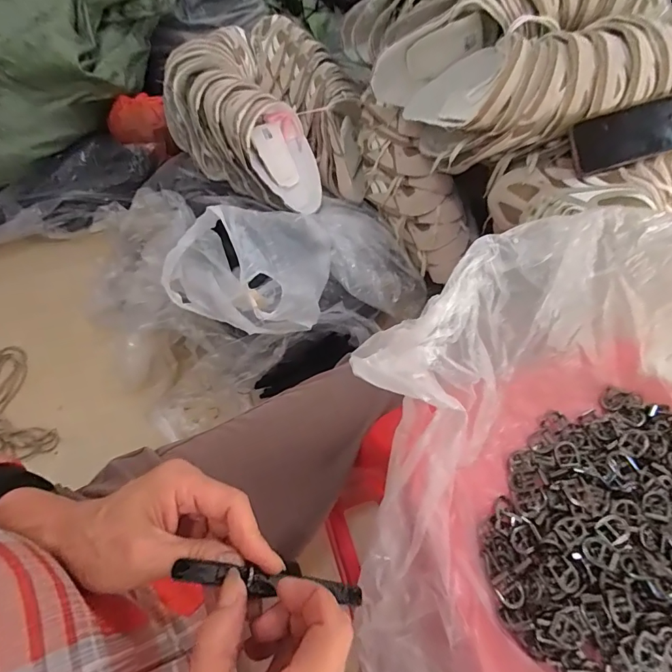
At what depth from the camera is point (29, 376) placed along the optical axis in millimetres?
858

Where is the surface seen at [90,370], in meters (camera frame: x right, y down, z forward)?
(-0.526, 0.074, 0.885)

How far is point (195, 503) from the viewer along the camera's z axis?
23.3 centimetres

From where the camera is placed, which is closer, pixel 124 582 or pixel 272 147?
pixel 124 582

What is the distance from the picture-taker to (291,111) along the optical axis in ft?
2.824

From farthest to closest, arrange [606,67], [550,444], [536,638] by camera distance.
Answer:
[606,67]
[550,444]
[536,638]

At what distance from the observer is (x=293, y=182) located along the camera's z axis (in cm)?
86.2

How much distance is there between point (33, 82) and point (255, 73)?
54.1cm

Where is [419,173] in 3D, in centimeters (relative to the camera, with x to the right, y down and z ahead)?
(16.0, -31.7, 80.8)

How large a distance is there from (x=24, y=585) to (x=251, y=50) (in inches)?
42.64

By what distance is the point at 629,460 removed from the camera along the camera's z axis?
0.331 m

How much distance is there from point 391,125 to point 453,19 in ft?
0.638

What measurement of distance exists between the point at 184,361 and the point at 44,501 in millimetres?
599

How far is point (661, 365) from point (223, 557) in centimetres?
36.5

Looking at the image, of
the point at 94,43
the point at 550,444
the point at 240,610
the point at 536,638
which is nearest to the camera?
the point at 240,610

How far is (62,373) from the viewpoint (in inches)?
34.73

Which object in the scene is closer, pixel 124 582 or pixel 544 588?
pixel 124 582

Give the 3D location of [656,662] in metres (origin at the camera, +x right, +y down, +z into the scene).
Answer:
(0.196, 0.199, 0.269)

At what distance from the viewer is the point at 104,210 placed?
38.07 inches

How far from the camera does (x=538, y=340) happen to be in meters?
0.319

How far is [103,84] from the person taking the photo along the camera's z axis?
0.986 m

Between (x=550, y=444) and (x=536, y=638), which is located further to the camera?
(x=550, y=444)

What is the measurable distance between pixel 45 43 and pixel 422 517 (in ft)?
3.944
